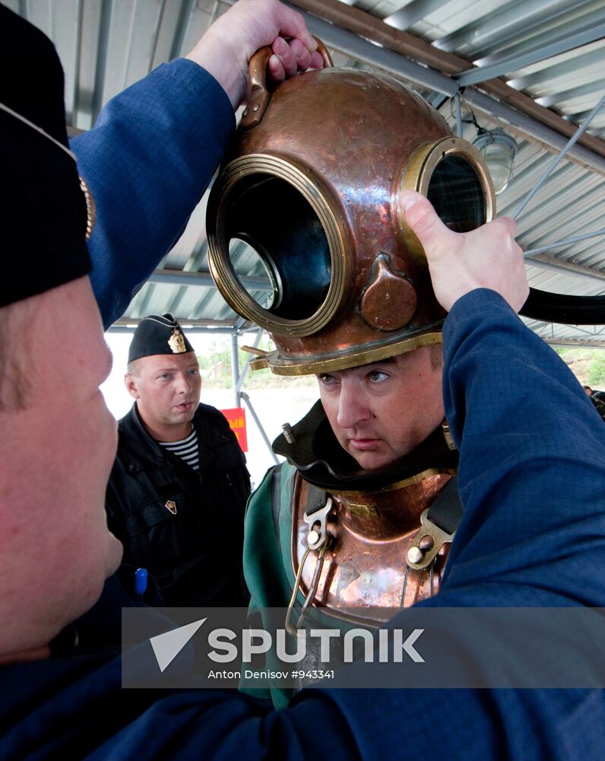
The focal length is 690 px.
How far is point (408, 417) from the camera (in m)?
0.859
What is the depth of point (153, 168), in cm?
73.7
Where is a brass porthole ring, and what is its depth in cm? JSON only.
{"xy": [222, 243], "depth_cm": 82.8}
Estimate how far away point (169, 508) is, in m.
1.582
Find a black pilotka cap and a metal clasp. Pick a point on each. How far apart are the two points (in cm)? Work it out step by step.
Black pilotka cap: at (158, 337), depth ~ 180.6 cm
Metal clasp: at (312, 546), depth ~ 91.9 cm
Gap in the image plane ~ 51.7 cm
Depth gap = 180.6 - 91.9 = 88.7 cm
Straight-line distance = sqrt(gap in the image plane**2 + depth gap**2) = sqrt(51.7**2 + 88.7**2) = 102.7 cm
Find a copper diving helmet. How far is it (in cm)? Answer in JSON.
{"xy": [337, 216], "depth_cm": 75.1}
